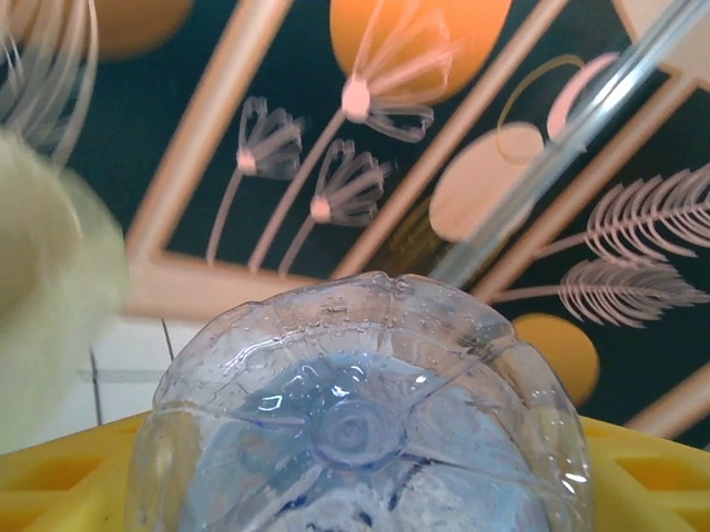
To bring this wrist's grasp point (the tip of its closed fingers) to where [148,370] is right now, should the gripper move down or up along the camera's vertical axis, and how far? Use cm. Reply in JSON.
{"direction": "down", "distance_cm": 9.8}

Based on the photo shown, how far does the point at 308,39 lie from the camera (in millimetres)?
477

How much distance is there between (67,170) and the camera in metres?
0.451

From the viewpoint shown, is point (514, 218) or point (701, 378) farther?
point (514, 218)

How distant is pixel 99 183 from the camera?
0.477 m

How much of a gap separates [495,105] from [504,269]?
0.331 m

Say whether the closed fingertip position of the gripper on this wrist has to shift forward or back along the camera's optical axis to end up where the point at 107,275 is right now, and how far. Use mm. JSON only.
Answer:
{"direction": "forward", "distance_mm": 121}

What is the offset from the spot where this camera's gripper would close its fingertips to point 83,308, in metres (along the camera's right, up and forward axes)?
(-0.128, 0.015, 0.111)

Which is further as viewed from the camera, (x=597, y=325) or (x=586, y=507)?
(x=597, y=325)

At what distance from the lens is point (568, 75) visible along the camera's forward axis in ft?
2.331

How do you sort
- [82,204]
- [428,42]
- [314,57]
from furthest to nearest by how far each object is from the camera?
[428,42] → [314,57] → [82,204]

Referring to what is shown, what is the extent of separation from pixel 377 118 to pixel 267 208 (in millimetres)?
195

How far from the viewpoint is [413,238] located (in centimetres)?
81.6

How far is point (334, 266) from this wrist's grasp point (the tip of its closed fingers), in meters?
0.672

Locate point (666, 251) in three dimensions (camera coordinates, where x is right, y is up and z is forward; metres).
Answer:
(0.493, 0.028, 0.684)

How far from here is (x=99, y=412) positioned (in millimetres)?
485

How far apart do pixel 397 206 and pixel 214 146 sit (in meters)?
0.329

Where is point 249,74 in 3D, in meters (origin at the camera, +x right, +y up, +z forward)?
(-0.112, 0.210, 0.473)

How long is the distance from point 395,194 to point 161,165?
1.180 feet

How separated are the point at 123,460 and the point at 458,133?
0.692 meters

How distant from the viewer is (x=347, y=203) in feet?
2.220

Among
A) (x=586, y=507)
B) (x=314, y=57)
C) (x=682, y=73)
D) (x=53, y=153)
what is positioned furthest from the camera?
(x=682, y=73)

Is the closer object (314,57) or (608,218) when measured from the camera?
(314,57)

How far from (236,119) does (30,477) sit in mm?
486

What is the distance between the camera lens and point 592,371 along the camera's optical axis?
28.92 inches

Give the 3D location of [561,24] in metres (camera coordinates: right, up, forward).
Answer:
(0.304, 0.354, 0.631)

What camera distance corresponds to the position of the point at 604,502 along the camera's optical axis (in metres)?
0.065
